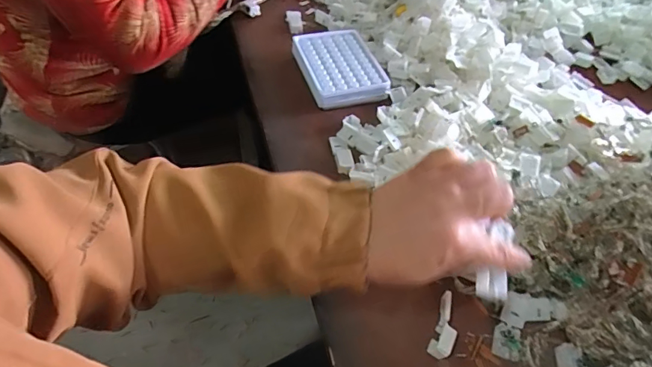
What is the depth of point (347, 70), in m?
0.57
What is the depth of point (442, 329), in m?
0.36
